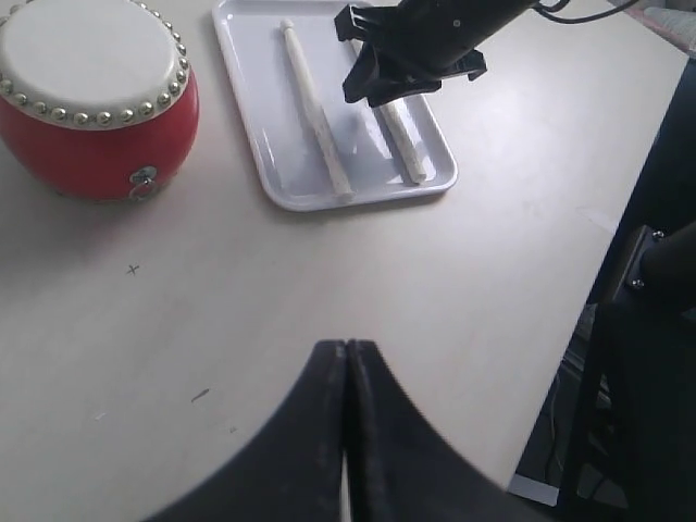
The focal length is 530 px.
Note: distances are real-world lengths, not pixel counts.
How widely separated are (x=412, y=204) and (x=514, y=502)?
0.440 meters

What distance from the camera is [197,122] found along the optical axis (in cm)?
40.8

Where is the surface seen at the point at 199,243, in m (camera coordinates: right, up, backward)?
(-0.115, -0.005, -0.421)

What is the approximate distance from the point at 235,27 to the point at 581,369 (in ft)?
1.577

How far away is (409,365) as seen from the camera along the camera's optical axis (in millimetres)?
419

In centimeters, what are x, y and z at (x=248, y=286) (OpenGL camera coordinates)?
(-7.6, -3.9, -41.5)

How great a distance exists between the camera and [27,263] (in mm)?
379

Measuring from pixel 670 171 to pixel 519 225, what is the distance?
1.008 feet

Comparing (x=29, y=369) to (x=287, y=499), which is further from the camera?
(x=29, y=369)

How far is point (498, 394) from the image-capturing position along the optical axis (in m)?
0.427

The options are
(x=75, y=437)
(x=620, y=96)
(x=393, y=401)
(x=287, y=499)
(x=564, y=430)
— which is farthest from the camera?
(x=620, y=96)

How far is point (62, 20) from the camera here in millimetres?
352

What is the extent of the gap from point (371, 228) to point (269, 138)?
0.412 feet

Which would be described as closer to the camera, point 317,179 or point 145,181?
point 145,181

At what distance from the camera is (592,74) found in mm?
673

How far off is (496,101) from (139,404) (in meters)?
0.469

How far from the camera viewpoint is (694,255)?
44.0 centimetres

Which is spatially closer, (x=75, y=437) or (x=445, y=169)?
(x=75, y=437)

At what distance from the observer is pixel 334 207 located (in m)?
0.469

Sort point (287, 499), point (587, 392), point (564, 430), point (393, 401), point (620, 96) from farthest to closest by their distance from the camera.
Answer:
1. point (620, 96)
2. point (564, 430)
3. point (587, 392)
4. point (393, 401)
5. point (287, 499)

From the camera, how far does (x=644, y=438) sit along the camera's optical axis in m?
0.462

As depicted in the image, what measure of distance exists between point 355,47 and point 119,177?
31.5 cm

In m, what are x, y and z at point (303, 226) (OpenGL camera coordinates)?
(-0.036, 0.008, -0.454)
